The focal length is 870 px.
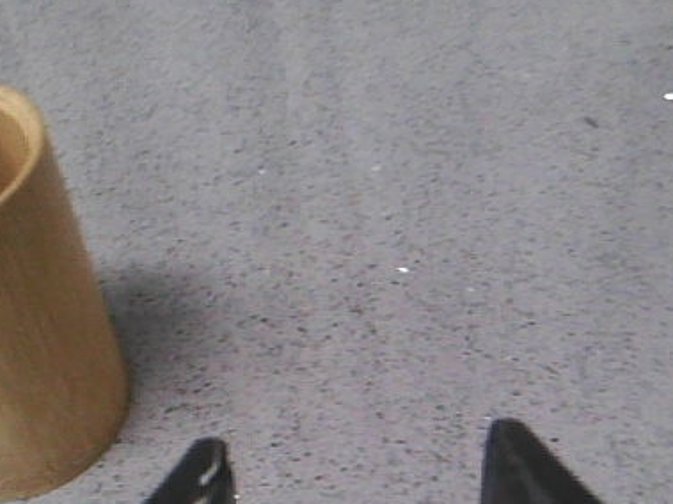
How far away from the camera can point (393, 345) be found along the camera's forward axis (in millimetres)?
367

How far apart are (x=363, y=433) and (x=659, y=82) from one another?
0.290 metres

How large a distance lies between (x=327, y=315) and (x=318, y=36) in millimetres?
224

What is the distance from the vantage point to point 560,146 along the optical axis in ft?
1.507

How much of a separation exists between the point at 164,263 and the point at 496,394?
0.161 metres

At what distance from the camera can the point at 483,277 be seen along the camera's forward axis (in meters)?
0.393

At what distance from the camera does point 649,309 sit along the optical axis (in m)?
0.378

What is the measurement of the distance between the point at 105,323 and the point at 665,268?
0.806 feet

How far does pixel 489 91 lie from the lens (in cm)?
49.5

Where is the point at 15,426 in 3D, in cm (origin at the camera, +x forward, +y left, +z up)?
(28.7, 10.4, -5.7)

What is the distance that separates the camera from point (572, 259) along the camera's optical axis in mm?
401

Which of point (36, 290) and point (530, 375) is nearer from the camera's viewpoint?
point (36, 290)

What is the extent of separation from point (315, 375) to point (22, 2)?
354 mm

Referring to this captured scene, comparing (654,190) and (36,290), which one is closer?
(36,290)

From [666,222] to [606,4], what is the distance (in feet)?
0.662

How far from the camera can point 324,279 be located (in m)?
0.394

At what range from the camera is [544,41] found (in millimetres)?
529

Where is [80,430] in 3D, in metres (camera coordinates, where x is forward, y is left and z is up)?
(0.311, 0.090, -0.063)

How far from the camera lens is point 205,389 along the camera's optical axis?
35.2 centimetres

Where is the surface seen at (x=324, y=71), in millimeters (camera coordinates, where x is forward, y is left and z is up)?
(509, 7, 105)

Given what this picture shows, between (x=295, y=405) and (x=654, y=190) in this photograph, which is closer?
(x=295, y=405)

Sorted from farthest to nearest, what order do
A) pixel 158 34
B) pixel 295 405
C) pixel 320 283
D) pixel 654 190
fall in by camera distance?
pixel 158 34, pixel 654 190, pixel 320 283, pixel 295 405

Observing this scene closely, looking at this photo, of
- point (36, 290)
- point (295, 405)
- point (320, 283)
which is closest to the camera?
point (36, 290)
